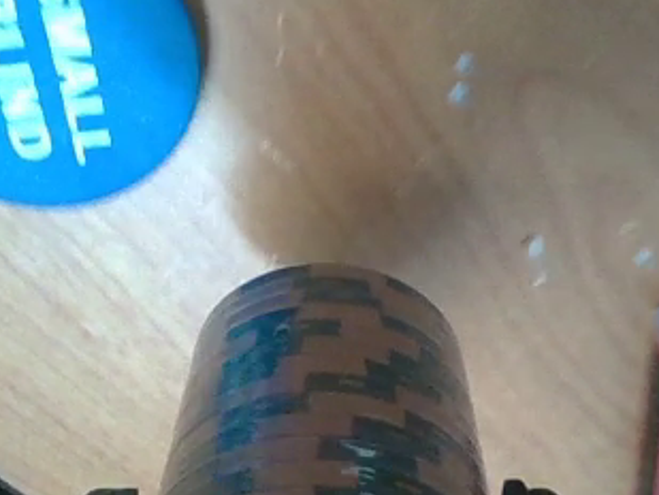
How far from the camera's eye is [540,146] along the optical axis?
14.0 centimetres

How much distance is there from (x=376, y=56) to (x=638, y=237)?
58 mm

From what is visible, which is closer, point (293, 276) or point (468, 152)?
point (293, 276)

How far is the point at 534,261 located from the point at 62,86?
0.282ft

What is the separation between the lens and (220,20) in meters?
0.13

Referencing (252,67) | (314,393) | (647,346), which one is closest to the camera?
(314,393)

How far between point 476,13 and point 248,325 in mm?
61

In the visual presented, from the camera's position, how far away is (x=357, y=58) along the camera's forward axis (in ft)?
0.43

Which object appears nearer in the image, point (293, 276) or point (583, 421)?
point (293, 276)

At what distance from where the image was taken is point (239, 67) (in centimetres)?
13.2

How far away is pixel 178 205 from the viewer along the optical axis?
14.4 centimetres

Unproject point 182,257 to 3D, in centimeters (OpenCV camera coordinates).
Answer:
(-2.6, 0.2, 14.9)

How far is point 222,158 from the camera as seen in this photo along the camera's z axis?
14.0cm

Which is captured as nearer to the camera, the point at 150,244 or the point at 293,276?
the point at 293,276

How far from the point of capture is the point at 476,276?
0.501 feet

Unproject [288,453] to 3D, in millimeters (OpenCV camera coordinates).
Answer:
(-4, 21, 84)

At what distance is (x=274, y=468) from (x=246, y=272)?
0.232ft

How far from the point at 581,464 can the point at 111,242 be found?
0.11m

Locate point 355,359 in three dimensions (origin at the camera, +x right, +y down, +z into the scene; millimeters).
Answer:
(3, 13, 95)

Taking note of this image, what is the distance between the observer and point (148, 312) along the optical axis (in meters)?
0.15

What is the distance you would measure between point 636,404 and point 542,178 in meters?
0.06

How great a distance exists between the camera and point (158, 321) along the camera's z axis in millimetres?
156

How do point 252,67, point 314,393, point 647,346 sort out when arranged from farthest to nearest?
point 647,346, point 252,67, point 314,393
